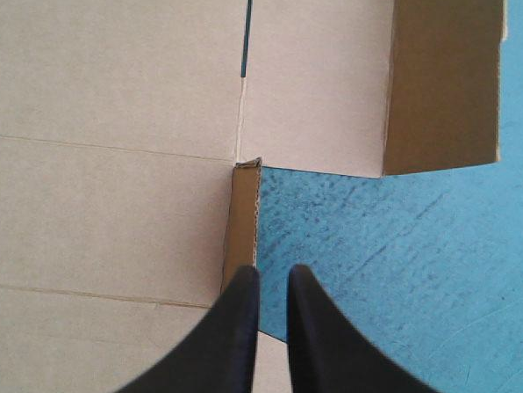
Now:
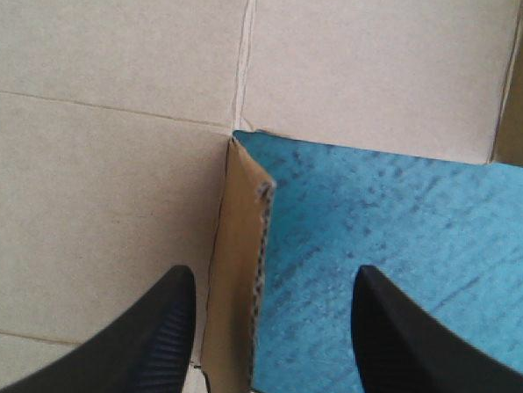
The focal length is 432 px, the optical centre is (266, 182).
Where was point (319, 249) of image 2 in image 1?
[290, 232]
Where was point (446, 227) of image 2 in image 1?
[362, 215]
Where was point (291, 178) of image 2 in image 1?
[270, 190]
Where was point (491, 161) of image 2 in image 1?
[383, 175]
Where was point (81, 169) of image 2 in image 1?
[146, 189]
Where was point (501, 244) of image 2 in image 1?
[396, 224]
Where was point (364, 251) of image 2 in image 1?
[316, 233]
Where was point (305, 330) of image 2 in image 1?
[284, 285]
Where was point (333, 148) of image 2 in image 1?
[293, 171]
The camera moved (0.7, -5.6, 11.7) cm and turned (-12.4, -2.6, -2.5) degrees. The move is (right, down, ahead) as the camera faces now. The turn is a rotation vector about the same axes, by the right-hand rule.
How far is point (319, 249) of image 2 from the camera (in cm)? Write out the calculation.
Match in image 1: (290, 232)
Lens distortion: small
With the camera's turn undone = (290, 232) rotated by (12.4, 2.6, 2.5) degrees = (310, 140)
Shift in y = 140 - 249 = -109 px
Pixels from centre = 140 - 182 = -42 px
Depth = (focal length × move down - pixels from centre × move ahead) / shift = (432 × (-5.6) - (-42) × 11.7) / (-109) = (-2419.2 - (-491.4)) / (-109) = -1927.8 / (-109) = 17.7 cm
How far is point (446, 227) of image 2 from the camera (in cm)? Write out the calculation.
Match in image 1: (362, 215)
Lens distortion: small
With the camera's turn undone = (362, 215) rotated by (12.4, 2.6, 2.5) degrees = (384, 126)
Shift in y = 126 - 227 = -101 px
Pixels from centre = 126 - 182 = -56 px
Depth = (focal length × move down - pixels from centre × move ahead) / shift = (432 × (-5.6) - (-56) × 11.7) / (-101) = (-2419.2 - (-655.2)) / (-101) = -1764 / (-101) = 17.5 cm
